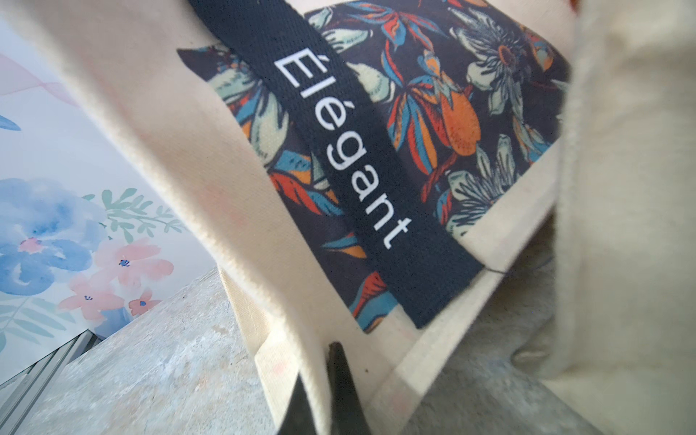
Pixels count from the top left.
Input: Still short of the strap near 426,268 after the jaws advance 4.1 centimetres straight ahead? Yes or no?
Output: no
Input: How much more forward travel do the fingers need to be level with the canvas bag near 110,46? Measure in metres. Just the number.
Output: 0.023
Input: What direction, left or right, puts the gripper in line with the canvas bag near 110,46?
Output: left
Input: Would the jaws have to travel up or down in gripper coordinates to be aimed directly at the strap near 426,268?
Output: up
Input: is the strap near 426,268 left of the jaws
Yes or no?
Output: no
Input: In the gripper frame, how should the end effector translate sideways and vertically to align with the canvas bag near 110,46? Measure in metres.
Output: left by 0.068 and up by 0.098
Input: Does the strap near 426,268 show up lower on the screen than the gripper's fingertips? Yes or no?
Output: no
